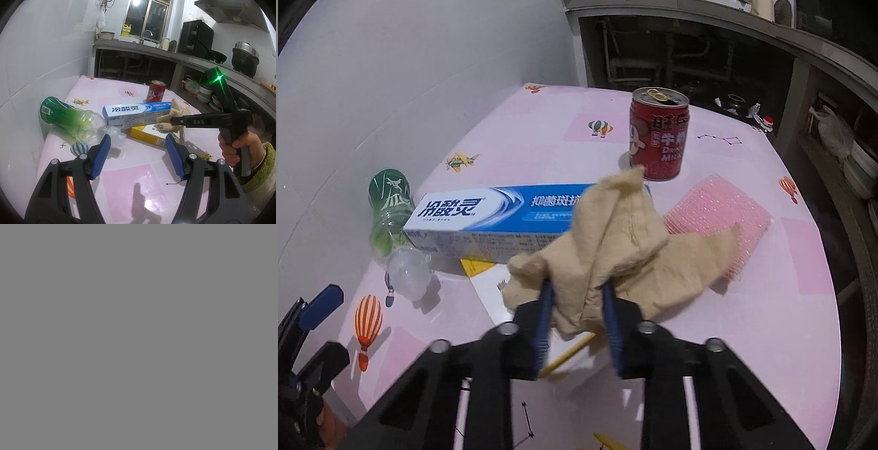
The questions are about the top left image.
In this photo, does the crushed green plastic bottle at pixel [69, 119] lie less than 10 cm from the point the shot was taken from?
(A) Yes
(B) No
B
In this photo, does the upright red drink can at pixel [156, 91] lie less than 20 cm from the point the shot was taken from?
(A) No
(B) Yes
A
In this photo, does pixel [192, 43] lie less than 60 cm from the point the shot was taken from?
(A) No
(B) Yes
A
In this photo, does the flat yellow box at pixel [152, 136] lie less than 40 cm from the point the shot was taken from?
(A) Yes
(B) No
A
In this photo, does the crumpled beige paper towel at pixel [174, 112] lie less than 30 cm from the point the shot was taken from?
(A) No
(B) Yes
B
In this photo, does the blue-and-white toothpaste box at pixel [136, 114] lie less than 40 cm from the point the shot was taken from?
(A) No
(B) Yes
B
